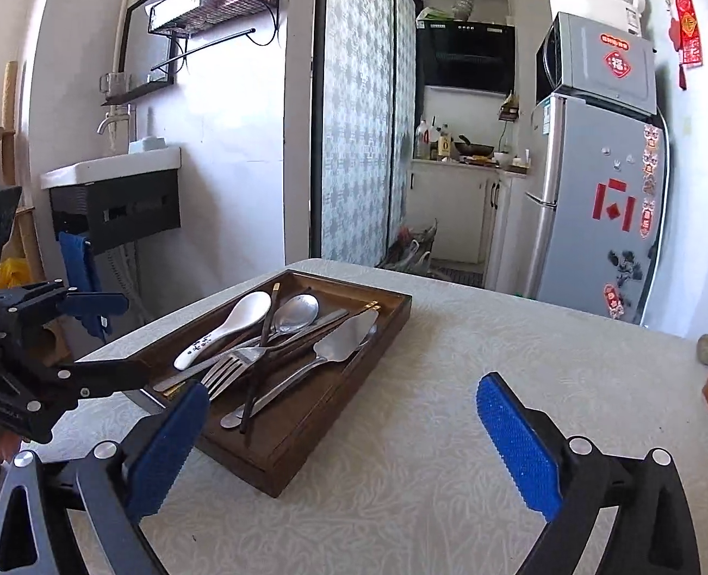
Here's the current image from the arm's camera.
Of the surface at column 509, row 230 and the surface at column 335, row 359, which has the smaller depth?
the surface at column 335, row 359

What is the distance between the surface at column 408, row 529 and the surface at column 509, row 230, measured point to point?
126.0 cm

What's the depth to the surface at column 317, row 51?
82.7 cm

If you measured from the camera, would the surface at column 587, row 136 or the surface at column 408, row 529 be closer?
the surface at column 408, row 529

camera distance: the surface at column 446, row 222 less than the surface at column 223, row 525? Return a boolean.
false

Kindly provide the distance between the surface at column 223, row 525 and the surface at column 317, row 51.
109.2 cm

